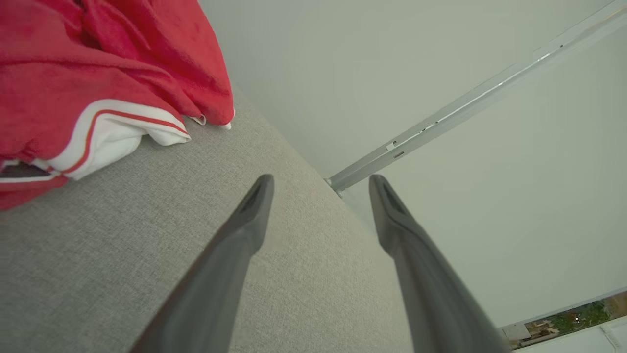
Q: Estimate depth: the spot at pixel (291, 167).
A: 391 millimetres.
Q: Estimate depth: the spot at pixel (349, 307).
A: 309 millimetres.
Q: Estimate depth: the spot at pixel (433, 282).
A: 61 millimetres.
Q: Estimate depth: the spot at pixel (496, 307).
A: 1122 millimetres.
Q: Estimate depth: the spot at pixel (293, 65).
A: 655 millimetres.
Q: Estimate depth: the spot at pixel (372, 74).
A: 651 millimetres.
